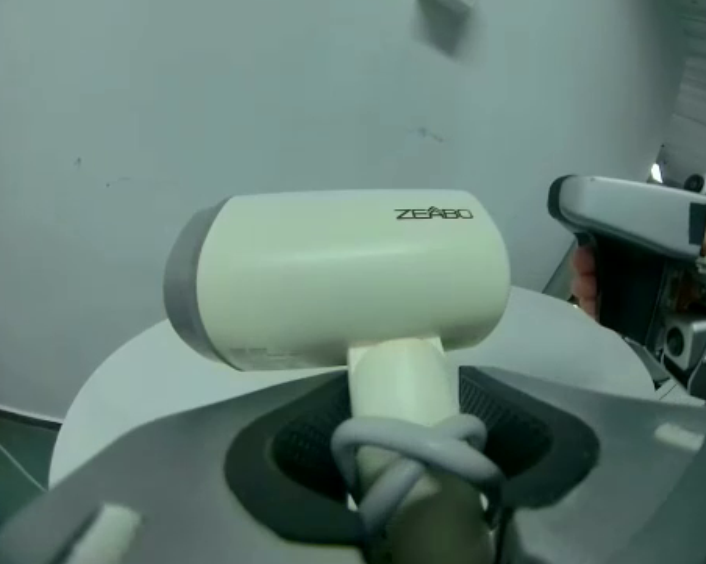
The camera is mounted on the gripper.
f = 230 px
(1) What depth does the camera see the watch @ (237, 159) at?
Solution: Can't see any watch
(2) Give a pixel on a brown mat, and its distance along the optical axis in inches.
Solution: Not found
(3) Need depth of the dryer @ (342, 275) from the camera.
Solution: Approximately 3.1 inches
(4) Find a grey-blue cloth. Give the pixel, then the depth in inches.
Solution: Grey-blue cloth not visible
